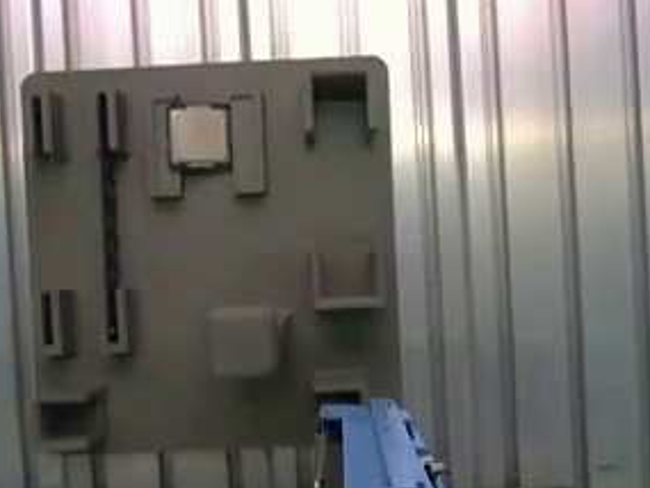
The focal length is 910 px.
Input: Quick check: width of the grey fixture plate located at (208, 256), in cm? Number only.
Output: 20.6
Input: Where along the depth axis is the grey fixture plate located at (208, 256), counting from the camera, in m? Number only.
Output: 0.513
